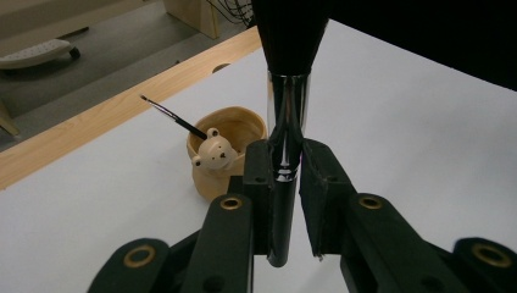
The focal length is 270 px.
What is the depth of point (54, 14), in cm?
108.5
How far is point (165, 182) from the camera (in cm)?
31.1
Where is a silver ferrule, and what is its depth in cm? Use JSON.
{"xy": [288, 87], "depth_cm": 7.8}
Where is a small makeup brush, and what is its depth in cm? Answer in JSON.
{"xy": [198, 134], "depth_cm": 25.4}
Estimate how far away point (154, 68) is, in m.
1.522
